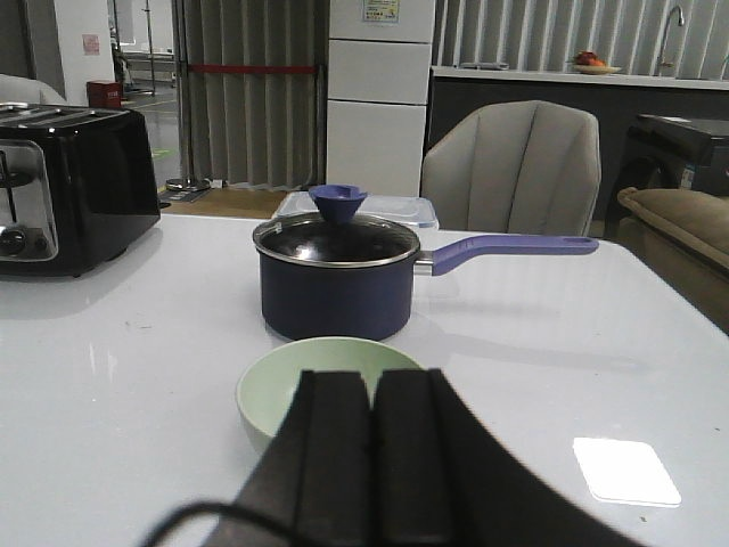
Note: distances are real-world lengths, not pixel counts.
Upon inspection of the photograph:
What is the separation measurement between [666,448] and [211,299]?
0.476 m

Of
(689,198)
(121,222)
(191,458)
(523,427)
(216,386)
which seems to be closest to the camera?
(191,458)

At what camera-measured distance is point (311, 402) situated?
3.93 inches

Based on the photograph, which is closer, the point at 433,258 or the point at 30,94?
the point at 433,258

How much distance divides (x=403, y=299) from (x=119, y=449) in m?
0.302

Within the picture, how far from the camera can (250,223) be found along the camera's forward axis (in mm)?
929

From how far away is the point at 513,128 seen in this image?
1.633m

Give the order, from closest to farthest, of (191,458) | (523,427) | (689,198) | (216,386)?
(191,458) < (523,427) < (216,386) < (689,198)

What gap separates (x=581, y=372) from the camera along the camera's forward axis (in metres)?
0.545

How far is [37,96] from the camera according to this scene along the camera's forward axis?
5.339 feet

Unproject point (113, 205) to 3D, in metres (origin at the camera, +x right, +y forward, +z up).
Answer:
(-0.319, 0.728, 0.070)

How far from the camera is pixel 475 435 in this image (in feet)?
0.296

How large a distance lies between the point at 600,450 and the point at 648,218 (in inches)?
57.96

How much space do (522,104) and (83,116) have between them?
4.091 feet

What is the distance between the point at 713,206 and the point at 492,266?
1.027 meters

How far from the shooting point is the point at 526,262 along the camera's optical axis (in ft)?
2.723

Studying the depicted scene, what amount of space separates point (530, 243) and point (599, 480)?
26.2cm

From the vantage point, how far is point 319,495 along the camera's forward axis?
0.078 metres

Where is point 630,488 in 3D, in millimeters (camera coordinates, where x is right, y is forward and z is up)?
(190, 398, -160)

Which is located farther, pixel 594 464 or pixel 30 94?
pixel 30 94

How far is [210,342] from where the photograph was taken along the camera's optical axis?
1.840 feet

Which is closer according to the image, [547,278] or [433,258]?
[433,258]

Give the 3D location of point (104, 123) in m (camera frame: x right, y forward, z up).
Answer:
(-0.324, 0.714, 0.172)
